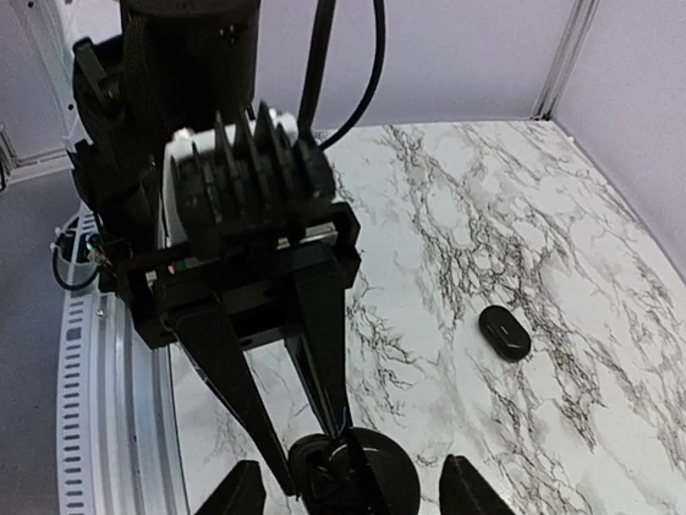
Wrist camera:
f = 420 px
Query: Point column 82, row 219 and point column 251, row 341: which one is nearer to the camera?
Result: Point column 251, row 341.
Query: What's farther from the viewpoint: point column 490, row 251 or point column 435, row 393?
Result: Point column 490, row 251.
Query: How distant is point column 47, row 456 from point column 435, row 393?
Result: Approximately 38.4 cm.
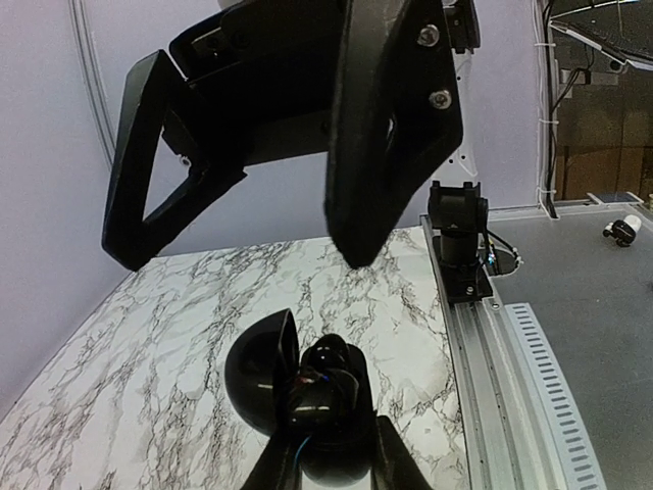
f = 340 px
Query: Point column 51, row 193 and point column 270, row 337: which one is nearer to the camera?
Result: Point column 270, row 337.
Query: What's farther from the viewpoint: point column 499, row 113 or point column 235, row 329?
Result: Point column 499, row 113.
Query: How distant is point column 270, row 337 from point column 457, row 245?
Result: Approximately 46.5 cm.
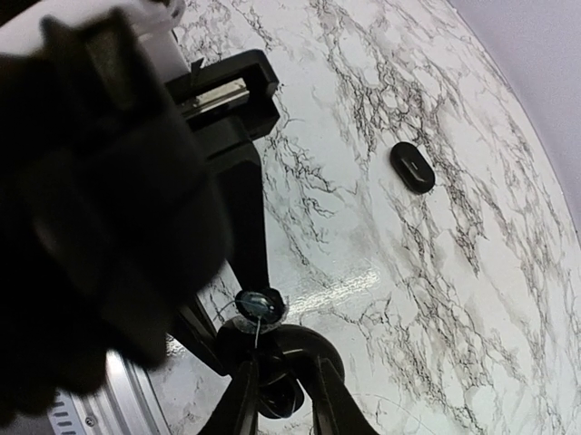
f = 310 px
Query: Point column 244, row 424 and point column 507, row 198: which one is nearer to the camera?
Result: Point column 244, row 424.
Query: What's farther from the viewpoint: point column 287, row 57 or point column 295, row 332?
Result: Point column 287, row 57.
Query: How distant is point column 295, row 332 from point column 389, row 375?
Result: Approximately 24.5 cm.
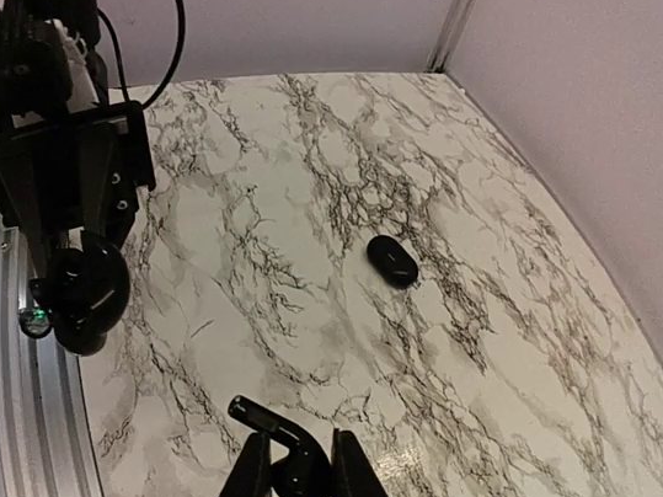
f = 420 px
Query: Point column 39, row 108 and point column 361, row 254: which one is nearer to the camera?
Result: Point column 39, row 108.
Query: What's farther from the viewpoint: point column 448, row 143 or point column 137, row 1?
Result: Point column 448, row 143.
Query: How distant is point column 39, row 108 from point column 269, row 58?
Result: Approximately 61.2 cm.
